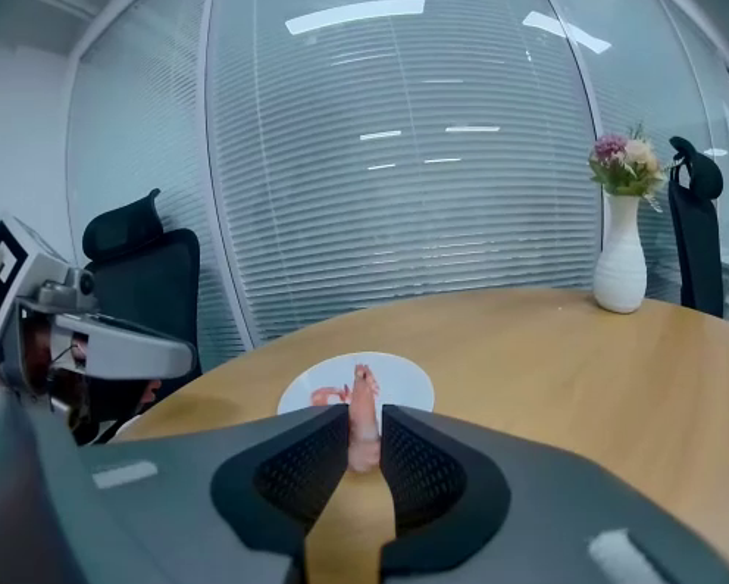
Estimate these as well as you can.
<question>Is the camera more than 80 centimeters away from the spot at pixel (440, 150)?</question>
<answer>No.</answer>
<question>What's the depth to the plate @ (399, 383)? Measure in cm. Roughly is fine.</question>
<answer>~22 centimeters.</answer>
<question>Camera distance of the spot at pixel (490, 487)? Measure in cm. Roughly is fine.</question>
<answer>~4 centimeters.</answer>
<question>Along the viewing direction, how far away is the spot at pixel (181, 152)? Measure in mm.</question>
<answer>~482 millimeters.</answer>
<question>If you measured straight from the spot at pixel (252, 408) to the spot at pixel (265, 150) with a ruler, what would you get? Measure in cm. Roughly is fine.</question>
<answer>~58 centimeters.</answer>
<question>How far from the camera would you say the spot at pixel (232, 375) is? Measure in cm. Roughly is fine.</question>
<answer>~28 centimeters.</answer>
